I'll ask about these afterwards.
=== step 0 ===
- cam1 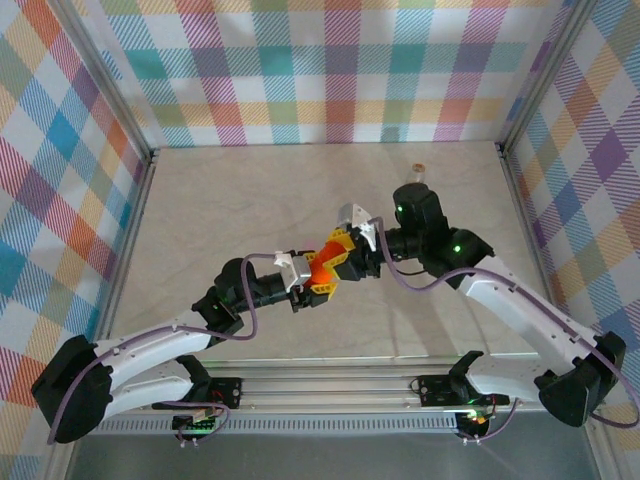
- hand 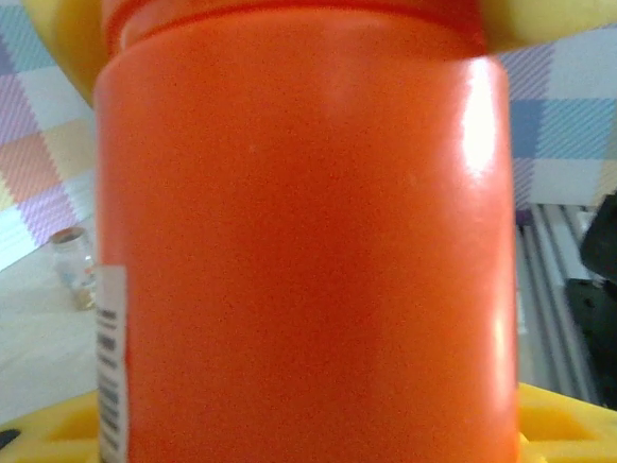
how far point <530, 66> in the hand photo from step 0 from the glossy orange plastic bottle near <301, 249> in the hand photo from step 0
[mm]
approx. 653 mm
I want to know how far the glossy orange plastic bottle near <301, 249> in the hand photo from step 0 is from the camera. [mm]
approx. 44 mm
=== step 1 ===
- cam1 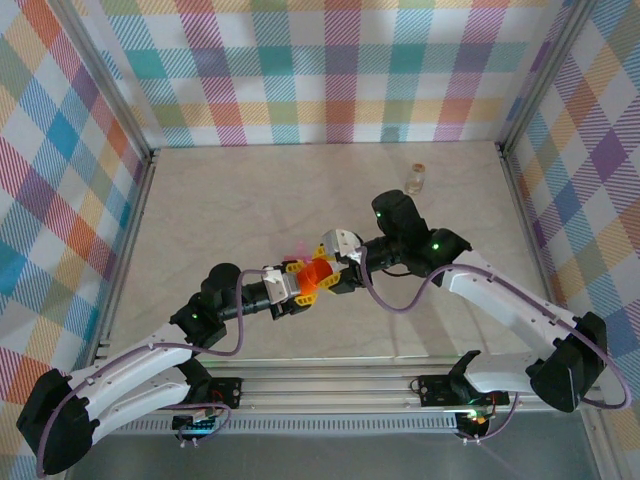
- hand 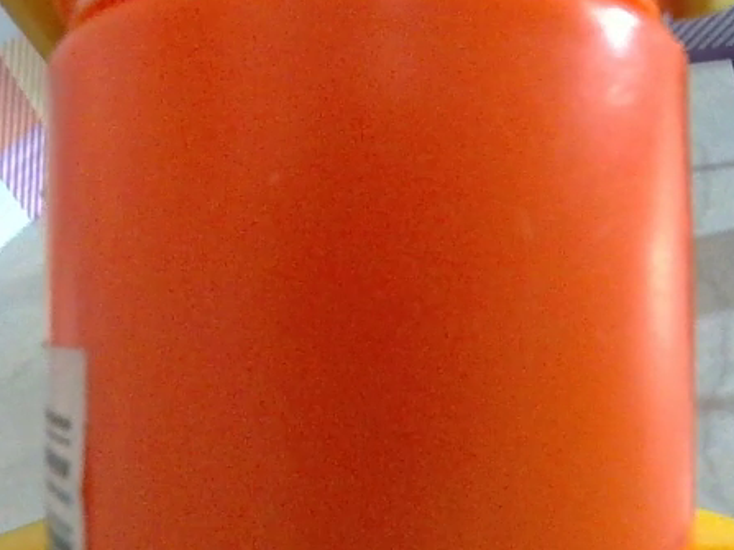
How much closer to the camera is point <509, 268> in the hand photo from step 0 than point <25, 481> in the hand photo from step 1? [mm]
354 mm
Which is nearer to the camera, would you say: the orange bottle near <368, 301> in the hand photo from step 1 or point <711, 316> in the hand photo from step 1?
the orange bottle near <368, 301> in the hand photo from step 1
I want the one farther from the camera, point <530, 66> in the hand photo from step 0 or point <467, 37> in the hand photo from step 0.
point <530, 66> in the hand photo from step 0
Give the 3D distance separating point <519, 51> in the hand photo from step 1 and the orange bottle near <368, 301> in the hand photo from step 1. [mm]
approx. 20 mm
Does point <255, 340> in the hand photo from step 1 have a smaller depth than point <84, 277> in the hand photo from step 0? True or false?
true
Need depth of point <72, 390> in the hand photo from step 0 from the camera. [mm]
approx. 404 mm
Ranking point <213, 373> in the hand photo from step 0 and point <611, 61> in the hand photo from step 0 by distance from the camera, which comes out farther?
point <611, 61> in the hand photo from step 0
